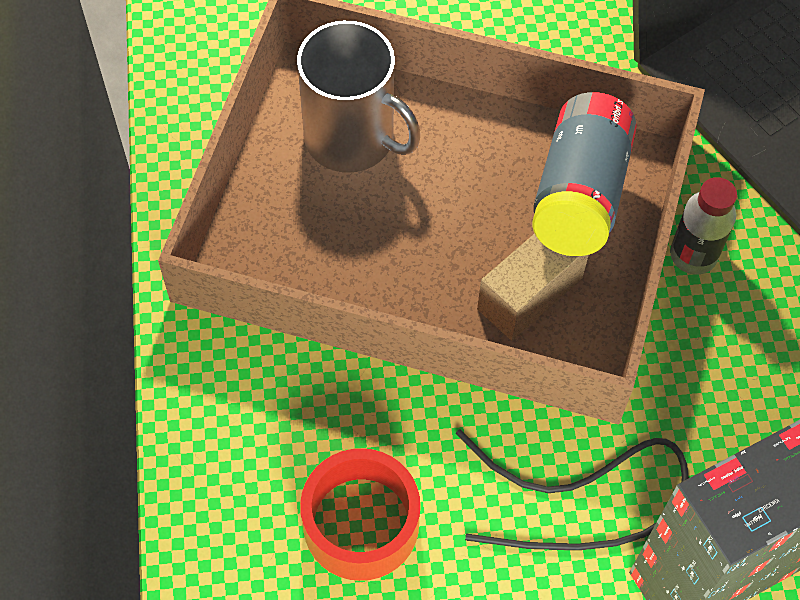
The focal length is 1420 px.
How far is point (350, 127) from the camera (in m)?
1.23
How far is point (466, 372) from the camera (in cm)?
118.9
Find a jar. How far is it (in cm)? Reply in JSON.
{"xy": [584, 174], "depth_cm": 115.6}
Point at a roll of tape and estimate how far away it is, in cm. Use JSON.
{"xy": [359, 470], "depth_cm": 114.8}
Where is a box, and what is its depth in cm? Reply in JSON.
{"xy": [527, 285], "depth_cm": 118.2}
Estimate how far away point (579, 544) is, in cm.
113.9
